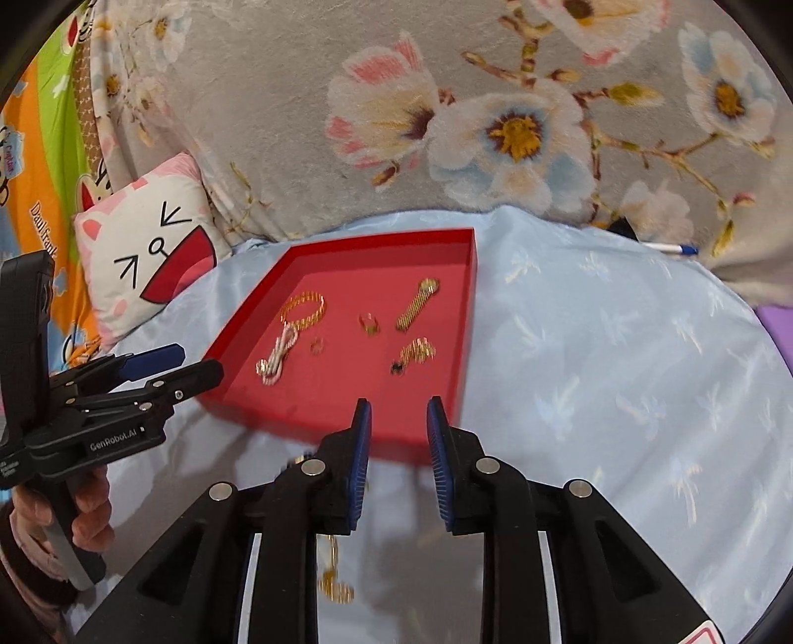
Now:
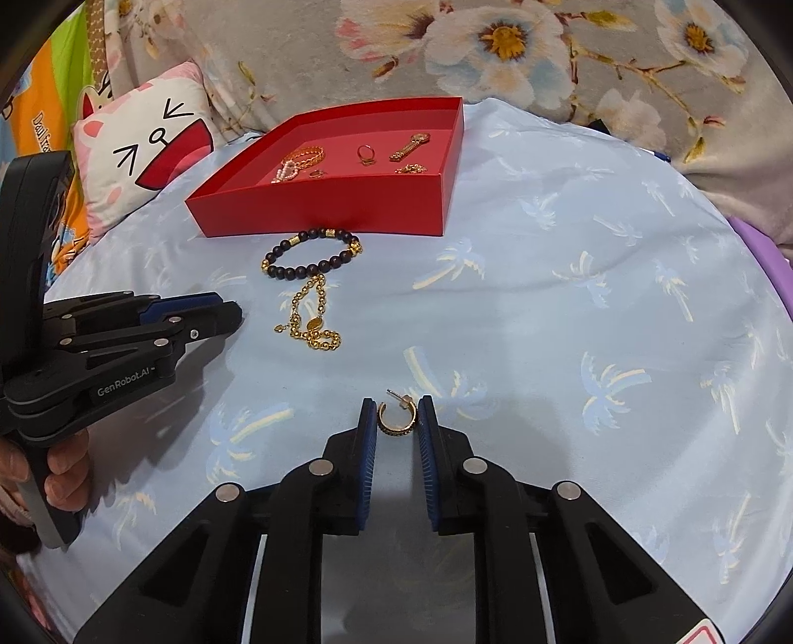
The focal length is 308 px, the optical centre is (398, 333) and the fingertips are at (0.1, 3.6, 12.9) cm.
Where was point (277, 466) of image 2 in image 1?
out of view
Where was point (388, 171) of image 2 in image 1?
[394, 351]
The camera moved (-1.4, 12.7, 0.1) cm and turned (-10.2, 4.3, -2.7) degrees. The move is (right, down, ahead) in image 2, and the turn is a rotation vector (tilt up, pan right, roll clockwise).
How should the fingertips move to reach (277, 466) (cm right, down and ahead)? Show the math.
Match in image 1: out of view, so can't triangulate
Depth by eye ≈ 11.7 cm
Right of the camera ≈ -5.2 cm
Down from the camera ≈ 5.8 cm
From the fingertips = (right, down, depth) − fingertips = (-5.2, 5.8, 11.7) − (0.1, 3.6, 12.9) = (-5.3, 2.2, -1.2) cm
Would closing now pinch that exact spot? no
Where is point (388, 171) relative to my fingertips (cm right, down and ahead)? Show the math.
Match in image 1: (394, 351)
Lens distortion: too large to triangulate
Depth by eye ≈ 27.8 cm
Right of the camera ≈ -1.0 cm
Down from the camera ≈ -16.2 cm
From the fingertips = (right, down, depth) − fingertips = (-1.0, -16.2, 27.8) − (0.1, 3.6, 12.9) = (-1.1, -19.8, 14.9) cm
Would closing now pinch that exact spot? no
